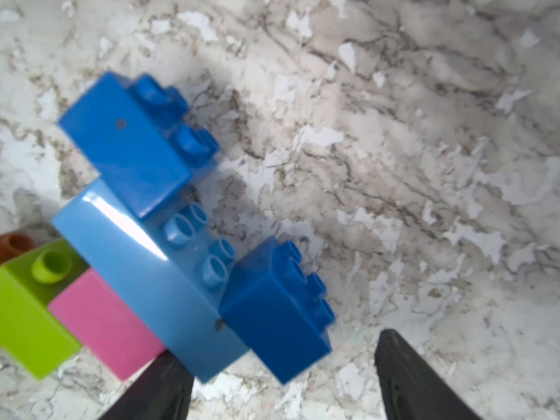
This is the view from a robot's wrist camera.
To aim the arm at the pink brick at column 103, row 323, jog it 0.051 m to the left and 0.025 m up.
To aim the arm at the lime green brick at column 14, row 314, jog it 0.073 m to the left and 0.030 m up.
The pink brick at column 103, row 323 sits 0.074 m from the camera.
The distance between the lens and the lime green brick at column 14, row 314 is 0.071 m.
